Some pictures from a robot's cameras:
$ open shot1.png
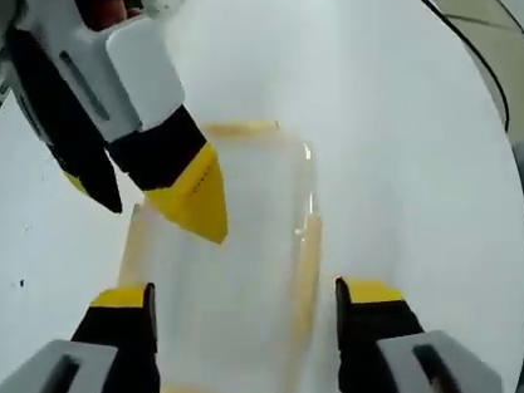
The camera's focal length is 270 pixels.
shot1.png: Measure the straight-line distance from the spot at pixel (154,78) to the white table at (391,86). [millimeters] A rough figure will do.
Close to 255 millimeters.

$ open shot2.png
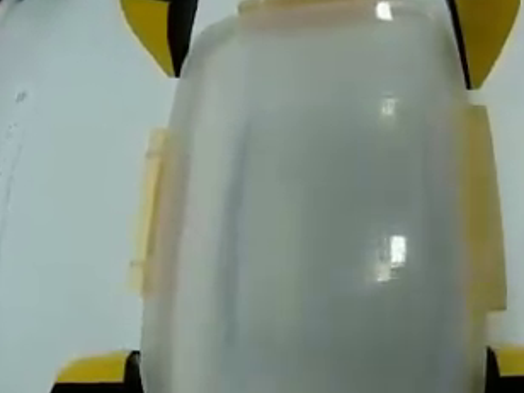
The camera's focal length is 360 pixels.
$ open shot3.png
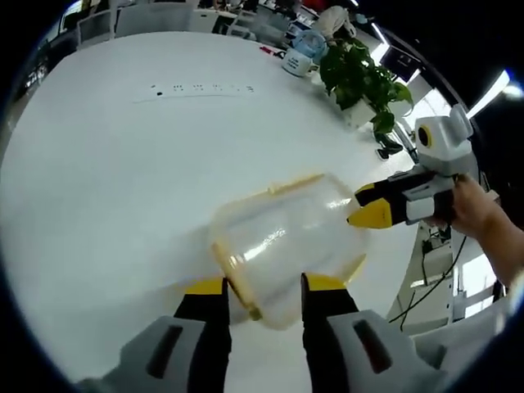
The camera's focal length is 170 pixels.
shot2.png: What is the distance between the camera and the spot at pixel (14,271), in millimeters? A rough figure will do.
253 millimeters or so.

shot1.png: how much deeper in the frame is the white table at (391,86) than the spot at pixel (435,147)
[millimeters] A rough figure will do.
Roughly 32 millimeters farther from the camera.

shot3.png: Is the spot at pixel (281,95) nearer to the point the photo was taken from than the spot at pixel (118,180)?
no

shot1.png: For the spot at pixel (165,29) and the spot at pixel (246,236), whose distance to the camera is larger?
The more distant is the spot at pixel (165,29).

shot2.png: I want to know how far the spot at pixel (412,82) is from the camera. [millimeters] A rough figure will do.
Depth: 172 millimeters.

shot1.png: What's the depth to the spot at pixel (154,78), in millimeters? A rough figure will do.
Somewhere near 64 millimeters.

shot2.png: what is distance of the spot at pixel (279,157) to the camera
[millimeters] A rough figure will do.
The spot at pixel (279,157) sits about 188 millimeters away.

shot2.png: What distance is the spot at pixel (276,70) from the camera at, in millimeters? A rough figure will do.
200 millimeters.

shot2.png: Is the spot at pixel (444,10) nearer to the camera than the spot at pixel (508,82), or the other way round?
The spot at pixel (508,82), I think.

